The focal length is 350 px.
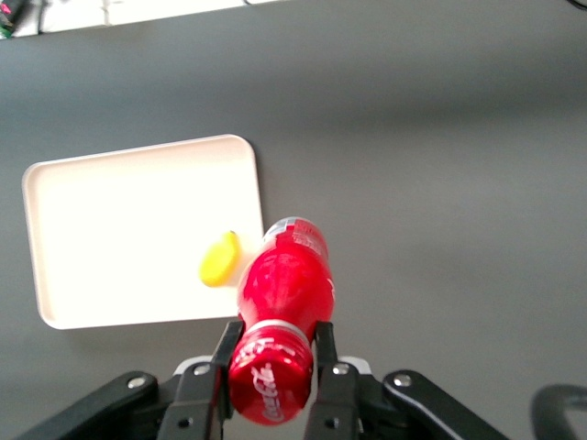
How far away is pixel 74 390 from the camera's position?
0.55m

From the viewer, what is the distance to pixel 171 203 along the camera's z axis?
0.53m

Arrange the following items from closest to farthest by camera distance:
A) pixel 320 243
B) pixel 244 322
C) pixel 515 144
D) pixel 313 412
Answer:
pixel 313 412 → pixel 244 322 → pixel 320 243 → pixel 515 144

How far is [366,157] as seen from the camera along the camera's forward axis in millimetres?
495

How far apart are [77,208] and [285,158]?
1.088 ft

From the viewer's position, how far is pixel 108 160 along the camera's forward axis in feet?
1.75

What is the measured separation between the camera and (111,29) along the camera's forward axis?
53.0cm

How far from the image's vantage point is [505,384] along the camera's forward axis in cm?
48.3

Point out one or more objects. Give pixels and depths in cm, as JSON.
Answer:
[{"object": "bottle", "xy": [284, 284], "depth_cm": 14.8}, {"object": "cream-white tray", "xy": [110, 230], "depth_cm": 53.6}]

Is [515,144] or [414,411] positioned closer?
[414,411]

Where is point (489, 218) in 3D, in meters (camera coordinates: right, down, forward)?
(0.262, -0.003, 0.481)

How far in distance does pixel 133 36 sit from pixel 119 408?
57.8cm

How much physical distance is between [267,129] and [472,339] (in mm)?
413

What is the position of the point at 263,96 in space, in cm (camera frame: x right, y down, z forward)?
(-4.9, -17.9, 50.8)

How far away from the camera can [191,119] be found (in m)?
0.52

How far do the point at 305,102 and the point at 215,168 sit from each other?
6.37 inches

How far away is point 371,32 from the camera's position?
492 millimetres

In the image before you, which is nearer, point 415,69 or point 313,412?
point 313,412
